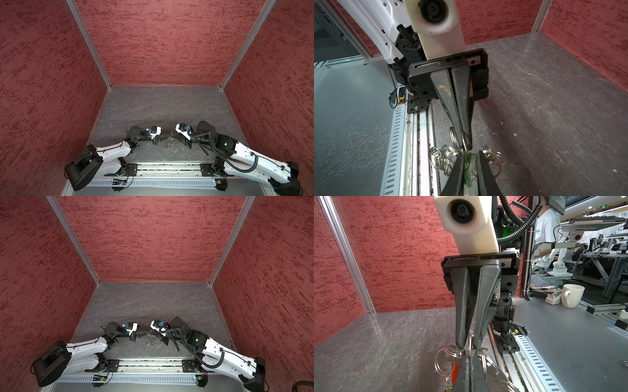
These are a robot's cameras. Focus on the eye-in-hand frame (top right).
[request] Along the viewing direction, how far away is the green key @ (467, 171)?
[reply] 0.082 m.
